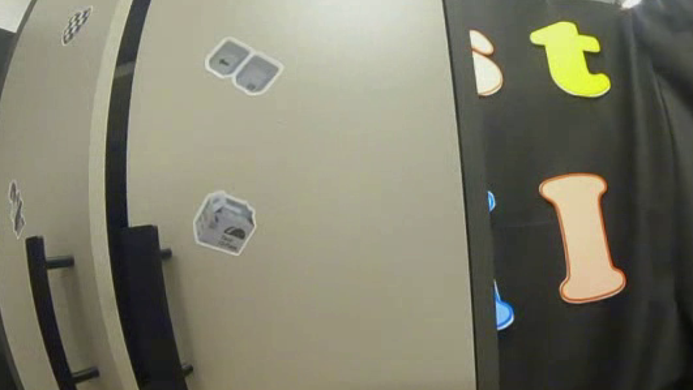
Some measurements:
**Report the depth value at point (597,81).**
It's 908 mm away.

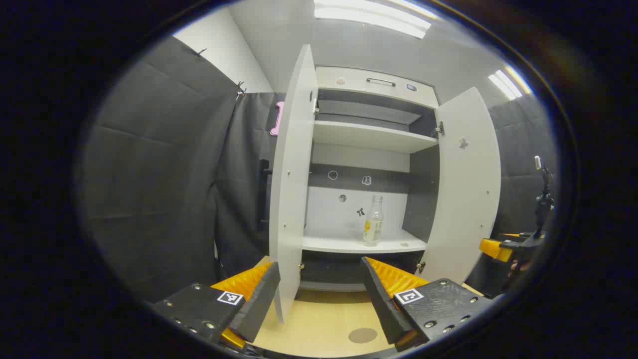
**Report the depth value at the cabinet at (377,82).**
It's 486 mm away.

